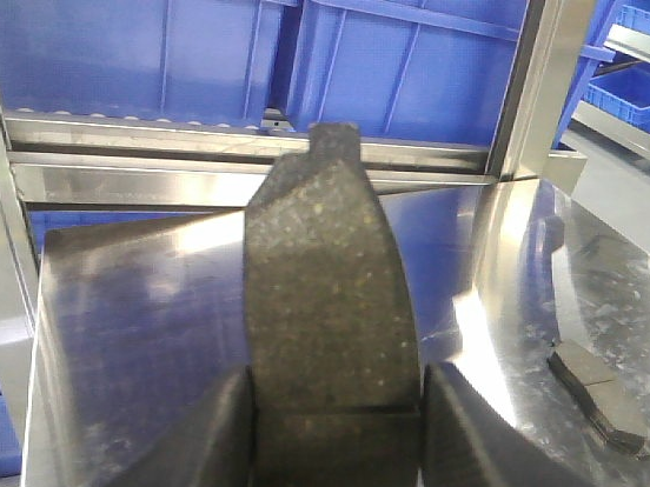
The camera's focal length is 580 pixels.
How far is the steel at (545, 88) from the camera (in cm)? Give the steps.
Actual span ≈ 7.3 cm
Edge pixels: (511, 80), (566, 94)
Apparent span = √((566 − 511)² + (94 − 80)²) = 57 px
Depth = focal length × actual span ÷ apparent span = 580 × 7.3 ÷ 57 = 74.3 cm
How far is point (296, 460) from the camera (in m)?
0.11
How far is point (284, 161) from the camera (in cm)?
12.0
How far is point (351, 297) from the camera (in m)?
0.11
